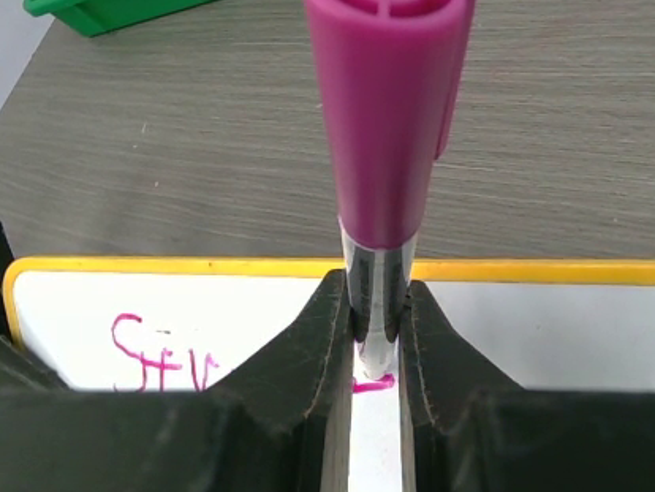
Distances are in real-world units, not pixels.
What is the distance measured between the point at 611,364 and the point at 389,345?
0.07m

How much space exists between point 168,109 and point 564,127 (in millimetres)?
331

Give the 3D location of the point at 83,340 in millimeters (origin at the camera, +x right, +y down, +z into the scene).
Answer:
(-100, 39, 266)

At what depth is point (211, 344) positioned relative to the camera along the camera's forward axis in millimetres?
230

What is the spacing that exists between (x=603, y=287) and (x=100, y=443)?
0.484ft

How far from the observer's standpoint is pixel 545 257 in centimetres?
31.5

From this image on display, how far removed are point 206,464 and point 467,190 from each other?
331 millimetres

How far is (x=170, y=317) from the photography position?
0.24m

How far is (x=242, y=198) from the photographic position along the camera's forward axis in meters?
0.44

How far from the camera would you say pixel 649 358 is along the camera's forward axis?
0.507 feet

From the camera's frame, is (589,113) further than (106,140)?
No

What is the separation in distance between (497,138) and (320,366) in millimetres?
295

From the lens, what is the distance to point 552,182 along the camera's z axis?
0.33 metres

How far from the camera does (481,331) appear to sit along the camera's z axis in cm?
17.4

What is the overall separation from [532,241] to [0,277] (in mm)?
265

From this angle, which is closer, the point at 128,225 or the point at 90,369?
the point at 90,369

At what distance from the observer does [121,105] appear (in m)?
0.57

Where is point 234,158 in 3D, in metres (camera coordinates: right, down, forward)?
(-0.067, -0.064, 0.464)

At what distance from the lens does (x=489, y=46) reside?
38.2cm

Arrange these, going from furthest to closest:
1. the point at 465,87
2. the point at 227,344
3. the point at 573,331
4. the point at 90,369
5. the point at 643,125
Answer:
the point at 465,87 > the point at 643,125 > the point at 90,369 > the point at 227,344 > the point at 573,331

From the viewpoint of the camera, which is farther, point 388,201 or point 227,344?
point 227,344

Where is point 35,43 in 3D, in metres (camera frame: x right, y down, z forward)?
(-0.330, -0.230, 0.724)

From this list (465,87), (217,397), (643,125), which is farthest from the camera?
(465,87)
